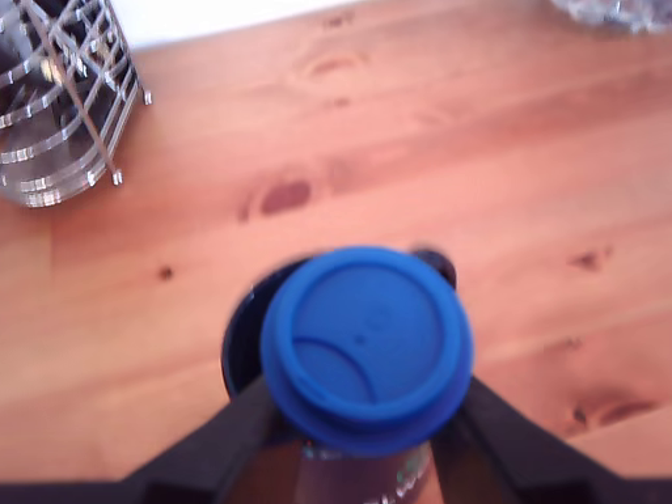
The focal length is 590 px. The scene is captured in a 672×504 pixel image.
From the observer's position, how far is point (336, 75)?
1.572ft

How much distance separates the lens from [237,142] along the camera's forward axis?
43.6cm

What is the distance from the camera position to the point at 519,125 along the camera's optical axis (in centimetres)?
42.2

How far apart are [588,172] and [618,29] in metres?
0.17

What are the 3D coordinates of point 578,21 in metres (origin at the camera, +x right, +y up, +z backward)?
(0.205, 0.195, -0.496)

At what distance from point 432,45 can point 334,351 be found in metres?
0.45

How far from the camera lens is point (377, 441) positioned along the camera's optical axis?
9.2 cm

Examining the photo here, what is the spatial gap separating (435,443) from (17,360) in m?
0.30

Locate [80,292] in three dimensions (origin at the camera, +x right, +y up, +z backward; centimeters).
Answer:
(-15.5, -2.5, -36.1)

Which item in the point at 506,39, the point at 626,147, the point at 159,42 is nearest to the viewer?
the point at 626,147

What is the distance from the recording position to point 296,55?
0.50 metres

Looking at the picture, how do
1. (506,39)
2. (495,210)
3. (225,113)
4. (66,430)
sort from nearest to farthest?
(66,430) → (495,210) → (225,113) → (506,39)

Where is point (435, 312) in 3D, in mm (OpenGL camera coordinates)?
(17, -10, -100)

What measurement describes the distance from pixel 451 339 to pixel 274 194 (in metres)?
0.31

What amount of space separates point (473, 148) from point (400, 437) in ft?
1.13

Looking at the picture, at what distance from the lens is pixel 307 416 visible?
93 millimetres

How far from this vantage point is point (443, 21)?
51.5 centimetres

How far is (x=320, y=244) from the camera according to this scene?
0.37 meters

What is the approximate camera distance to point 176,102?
0.47m

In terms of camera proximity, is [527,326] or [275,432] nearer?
[275,432]

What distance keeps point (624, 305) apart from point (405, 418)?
276 millimetres

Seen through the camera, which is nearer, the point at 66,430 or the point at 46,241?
the point at 66,430
